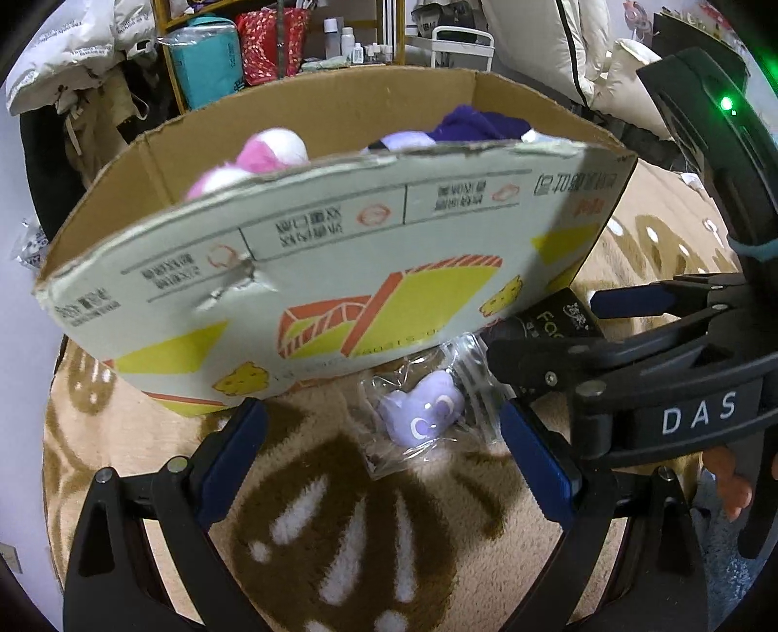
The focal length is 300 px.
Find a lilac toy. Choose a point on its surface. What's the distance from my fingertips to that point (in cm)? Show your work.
Where the fingertips would meet: pixel (384, 395), depth: about 13.1 cm
Lilac toy: pixel (419, 415), depth: about 13.1 cm
Forward = object depth - fingertip depth = 13.1 - 13.1 = 0.0 cm
Right of the fingertips: about 1.6 cm
Down from the fingertips: about 1.0 cm
Total distance = sqrt(forward^2 + right^2 + down^2) = sqrt(0.0^2 + 1.6^2 + 1.0^2) = 1.9 cm
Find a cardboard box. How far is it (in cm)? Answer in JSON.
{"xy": [341, 264], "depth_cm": 8.3}
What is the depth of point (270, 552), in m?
0.102
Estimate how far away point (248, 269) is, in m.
0.072
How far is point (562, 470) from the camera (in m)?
0.062
